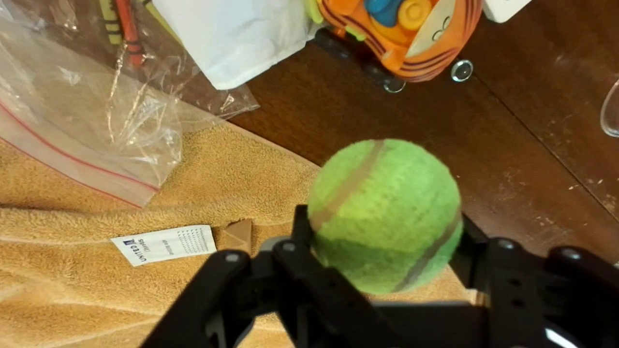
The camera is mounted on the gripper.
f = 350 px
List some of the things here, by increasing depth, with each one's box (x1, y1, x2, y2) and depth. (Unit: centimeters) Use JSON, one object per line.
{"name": "orange tiger toy", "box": [306, 0, 482, 82], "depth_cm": 21.9}
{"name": "white plastic object", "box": [153, 0, 310, 90], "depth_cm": 22.3}
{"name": "clear plastic zip bag", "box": [0, 0, 257, 206], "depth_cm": 22.8}
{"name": "yellow crayon", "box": [99, 0, 123, 45], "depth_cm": 22.9}
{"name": "red crayon", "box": [116, 0, 144, 66], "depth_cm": 24.2}
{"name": "orange towel", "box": [0, 123, 472, 348], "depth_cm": 32.5}

